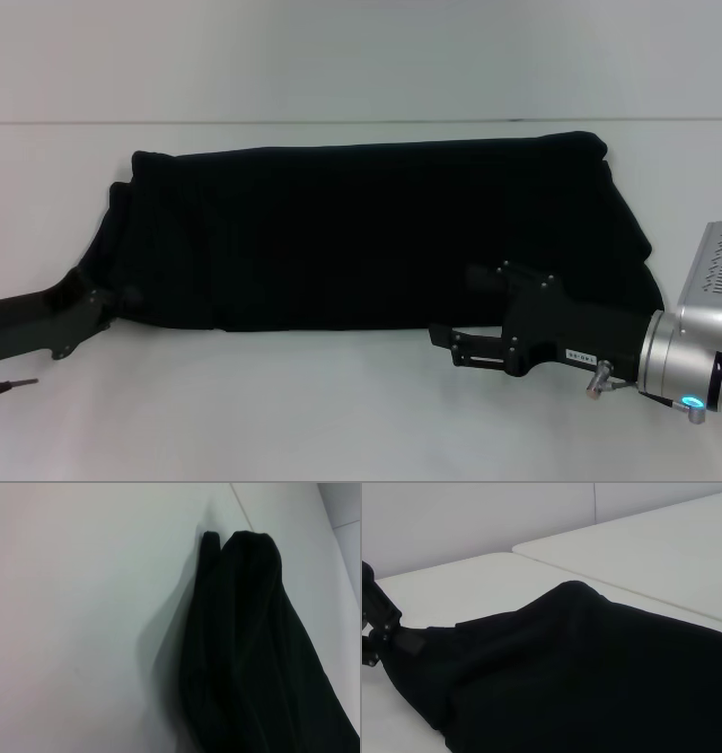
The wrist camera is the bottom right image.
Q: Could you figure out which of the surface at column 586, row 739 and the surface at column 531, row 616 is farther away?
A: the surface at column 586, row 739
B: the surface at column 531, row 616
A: B: the surface at column 531, row 616
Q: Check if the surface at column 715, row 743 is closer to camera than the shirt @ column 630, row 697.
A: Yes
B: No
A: A: Yes
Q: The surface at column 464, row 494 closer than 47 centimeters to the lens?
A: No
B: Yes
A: A: No
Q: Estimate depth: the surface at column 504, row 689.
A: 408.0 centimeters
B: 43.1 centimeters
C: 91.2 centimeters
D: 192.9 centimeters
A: B: 43.1 centimeters
